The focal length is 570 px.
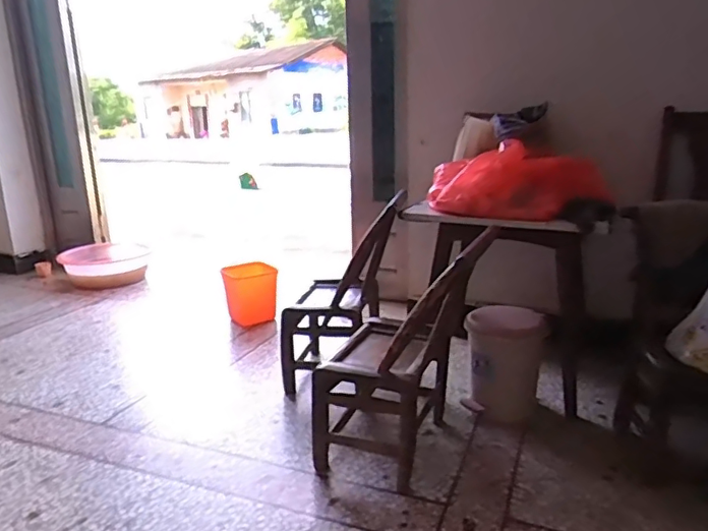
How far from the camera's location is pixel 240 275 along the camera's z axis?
9.103 feet

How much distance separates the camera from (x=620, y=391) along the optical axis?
68.85 inches

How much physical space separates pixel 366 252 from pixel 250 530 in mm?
992

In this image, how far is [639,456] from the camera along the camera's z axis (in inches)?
58.79

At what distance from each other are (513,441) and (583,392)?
13.06 inches

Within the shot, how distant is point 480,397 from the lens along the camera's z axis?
5.859 ft

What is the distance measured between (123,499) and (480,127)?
1580 millimetres

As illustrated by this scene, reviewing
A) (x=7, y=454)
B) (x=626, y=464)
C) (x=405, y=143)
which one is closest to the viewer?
(x=626, y=464)

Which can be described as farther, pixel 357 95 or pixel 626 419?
pixel 357 95

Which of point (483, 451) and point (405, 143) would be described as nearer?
point (483, 451)

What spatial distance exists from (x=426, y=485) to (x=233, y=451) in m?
0.581

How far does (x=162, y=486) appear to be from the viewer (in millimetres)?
1540

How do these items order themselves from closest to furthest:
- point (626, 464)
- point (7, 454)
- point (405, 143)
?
1. point (626, 464)
2. point (7, 454)
3. point (405, 143)

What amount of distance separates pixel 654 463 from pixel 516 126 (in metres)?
1.090

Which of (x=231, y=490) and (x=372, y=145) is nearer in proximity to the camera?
(x=231, y=490)

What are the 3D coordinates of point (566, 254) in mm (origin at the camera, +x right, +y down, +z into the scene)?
(683, -35, 1798)

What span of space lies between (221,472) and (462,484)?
666 millimetres

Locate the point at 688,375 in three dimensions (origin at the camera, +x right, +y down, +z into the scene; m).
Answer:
(0.933, 0.308, 1.546)

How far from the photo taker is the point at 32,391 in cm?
212.8

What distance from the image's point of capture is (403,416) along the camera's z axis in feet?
4.719

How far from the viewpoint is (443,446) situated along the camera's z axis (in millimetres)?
1617

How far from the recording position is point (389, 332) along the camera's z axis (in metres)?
1.793

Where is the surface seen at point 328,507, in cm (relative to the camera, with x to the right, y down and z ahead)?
(-6.4, 60.2, 141.7)
